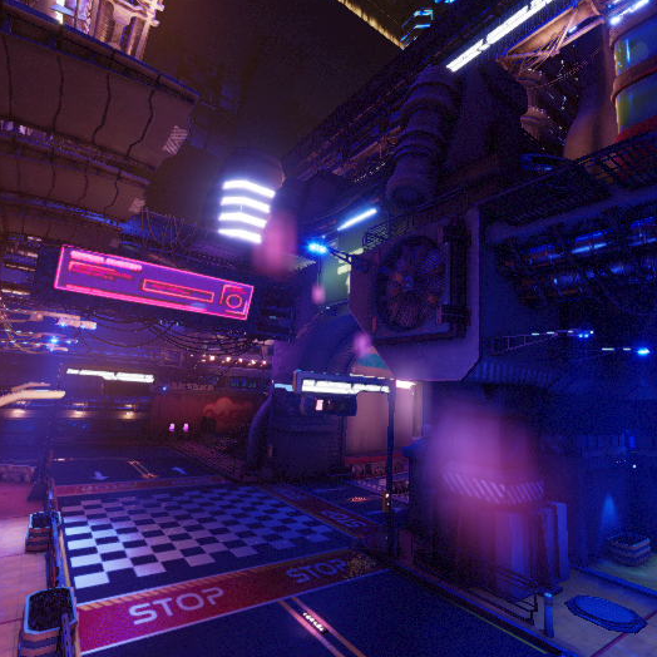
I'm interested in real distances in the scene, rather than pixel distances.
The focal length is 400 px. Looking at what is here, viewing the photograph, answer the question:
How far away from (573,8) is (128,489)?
49.7 meters

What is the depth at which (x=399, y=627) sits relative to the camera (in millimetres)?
12090

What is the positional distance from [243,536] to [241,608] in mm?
6346

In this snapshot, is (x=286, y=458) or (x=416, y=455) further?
(x=286, y=458)

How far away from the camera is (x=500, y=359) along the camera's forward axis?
46.3 feet

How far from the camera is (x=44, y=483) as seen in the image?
22236 mm

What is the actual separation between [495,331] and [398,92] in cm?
4751

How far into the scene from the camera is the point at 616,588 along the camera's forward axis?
1497 centimetres

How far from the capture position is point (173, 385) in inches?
1939

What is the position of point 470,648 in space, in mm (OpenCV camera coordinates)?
(3931, 8791, 11234)

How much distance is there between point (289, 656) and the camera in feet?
34.6

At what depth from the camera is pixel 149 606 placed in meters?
12.6

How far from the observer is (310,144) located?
6501 cm

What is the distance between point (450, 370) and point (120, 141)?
1230cm

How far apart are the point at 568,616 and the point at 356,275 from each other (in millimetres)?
14859

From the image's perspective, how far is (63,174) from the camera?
12625mm

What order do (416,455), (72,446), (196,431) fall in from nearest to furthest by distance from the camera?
1. (416,455)
2. (72,446)
3. (196,431)

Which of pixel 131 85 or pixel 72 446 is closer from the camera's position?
pixel 131 85

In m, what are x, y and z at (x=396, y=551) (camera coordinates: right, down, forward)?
(2.83, 9.11, 16.71)

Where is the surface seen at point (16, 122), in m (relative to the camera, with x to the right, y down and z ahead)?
(-7.66, -5.09, 9.90)

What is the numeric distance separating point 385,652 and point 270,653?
303cm

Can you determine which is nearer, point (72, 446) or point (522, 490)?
point (522, 490)

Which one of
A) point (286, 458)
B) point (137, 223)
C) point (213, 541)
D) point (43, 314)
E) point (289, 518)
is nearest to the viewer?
point (43, 314)
